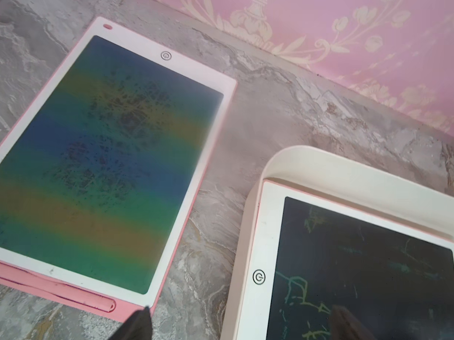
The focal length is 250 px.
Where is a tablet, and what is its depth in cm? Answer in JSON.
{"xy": [75, 205], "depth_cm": 23.5}
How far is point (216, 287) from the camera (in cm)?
25.2
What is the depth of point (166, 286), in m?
0.239
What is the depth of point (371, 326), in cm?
26.8
